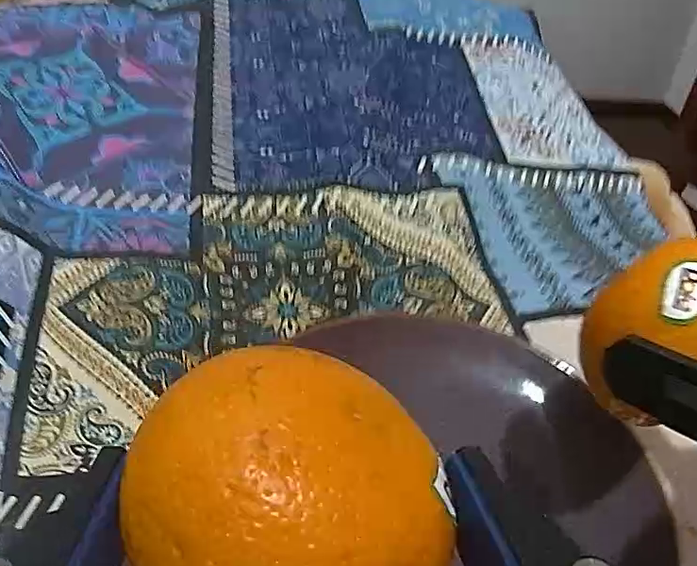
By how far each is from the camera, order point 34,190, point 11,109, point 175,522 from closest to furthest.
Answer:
1. point 175,522
2. point 34,190
3. point 11,109

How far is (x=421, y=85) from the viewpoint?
42.8cm

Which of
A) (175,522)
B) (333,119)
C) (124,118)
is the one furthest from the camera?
(333,119)

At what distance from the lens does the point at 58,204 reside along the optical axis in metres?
0.28

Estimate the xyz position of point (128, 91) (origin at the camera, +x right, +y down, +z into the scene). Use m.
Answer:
(-0.150, -0.134, 0.367)

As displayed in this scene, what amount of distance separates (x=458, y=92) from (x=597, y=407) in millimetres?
287

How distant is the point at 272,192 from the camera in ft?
1.10

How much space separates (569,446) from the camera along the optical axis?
0.748 ft

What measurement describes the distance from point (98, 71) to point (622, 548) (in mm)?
421

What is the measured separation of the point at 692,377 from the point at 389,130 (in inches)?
11.63

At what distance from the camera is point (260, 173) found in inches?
13.64

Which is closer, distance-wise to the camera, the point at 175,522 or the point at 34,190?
the point at 175,522

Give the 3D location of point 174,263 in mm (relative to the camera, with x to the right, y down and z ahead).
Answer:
(-86, -10, 281)

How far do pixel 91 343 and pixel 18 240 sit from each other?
6.8 centimetres

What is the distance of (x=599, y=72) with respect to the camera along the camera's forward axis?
5.717 feet

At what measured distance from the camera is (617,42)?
5.476ft

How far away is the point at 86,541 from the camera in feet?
0.25

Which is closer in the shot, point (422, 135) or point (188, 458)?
point (188, 458)

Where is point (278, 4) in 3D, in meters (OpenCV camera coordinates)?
(-0.057, -0.248, 0.472)

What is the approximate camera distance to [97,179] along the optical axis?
30.8 cm

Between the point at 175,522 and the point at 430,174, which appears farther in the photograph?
the point at 430,174

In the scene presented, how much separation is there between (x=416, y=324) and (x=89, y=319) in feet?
0.48

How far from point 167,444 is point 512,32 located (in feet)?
1.68
